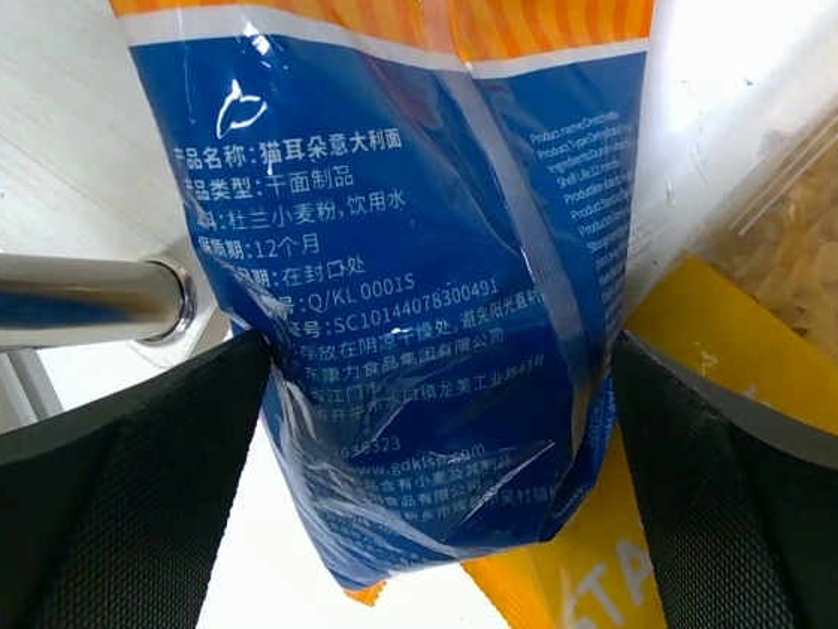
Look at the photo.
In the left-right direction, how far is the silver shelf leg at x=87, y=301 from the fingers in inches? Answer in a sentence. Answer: Relative to the jaws, the side-to-side position of the silver shelf leg at x=87, y=301 is 3.7 inches to the left.
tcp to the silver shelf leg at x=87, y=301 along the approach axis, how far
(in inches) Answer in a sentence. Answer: Measured along the approach axis, the fingertips are short of the silver shelf leg at x=87, y=301 by 0.5 inches.
